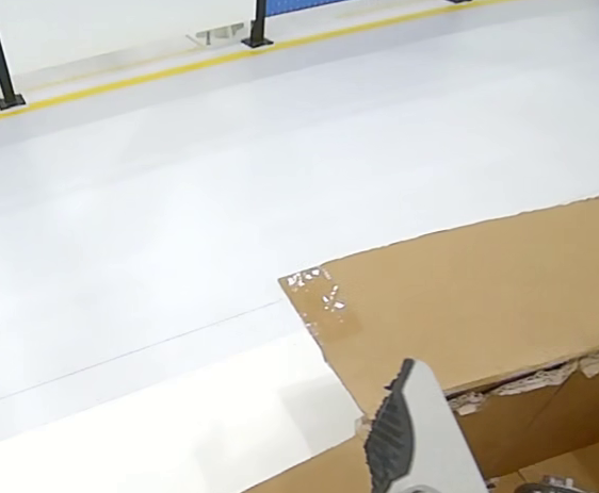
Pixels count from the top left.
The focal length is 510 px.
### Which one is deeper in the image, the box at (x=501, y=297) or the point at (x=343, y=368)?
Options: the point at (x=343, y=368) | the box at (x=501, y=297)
the box at (x=501, y=297)

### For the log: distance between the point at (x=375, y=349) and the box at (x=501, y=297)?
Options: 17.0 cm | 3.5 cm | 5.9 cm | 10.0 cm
10.0 cm

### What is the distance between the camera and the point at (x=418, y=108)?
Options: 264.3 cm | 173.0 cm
264.3 cm

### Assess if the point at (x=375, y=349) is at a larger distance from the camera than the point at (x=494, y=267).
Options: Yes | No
No

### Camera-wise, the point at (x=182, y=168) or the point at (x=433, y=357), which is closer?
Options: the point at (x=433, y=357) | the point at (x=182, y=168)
the point at (x=433, y=357)

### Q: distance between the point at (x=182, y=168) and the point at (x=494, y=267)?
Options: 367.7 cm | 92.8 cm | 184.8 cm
184.8 cm

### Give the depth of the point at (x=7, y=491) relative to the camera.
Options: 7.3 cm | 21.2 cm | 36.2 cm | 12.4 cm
36.2 cm

